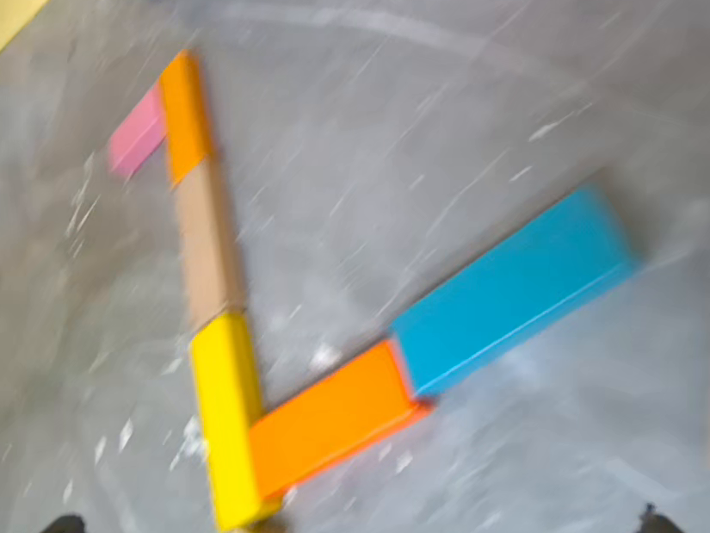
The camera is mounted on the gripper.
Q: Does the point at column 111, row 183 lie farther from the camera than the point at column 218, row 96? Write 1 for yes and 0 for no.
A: 1
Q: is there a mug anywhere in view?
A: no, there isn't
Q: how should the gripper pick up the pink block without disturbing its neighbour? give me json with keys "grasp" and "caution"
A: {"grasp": "close the jaws gently on its two long sides", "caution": "ease it away from the block it touches before lifting"}
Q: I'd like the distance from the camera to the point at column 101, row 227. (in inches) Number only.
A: 16.7
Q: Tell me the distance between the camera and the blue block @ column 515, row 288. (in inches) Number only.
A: 8.0
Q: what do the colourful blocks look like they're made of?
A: painted wood, by the look of it
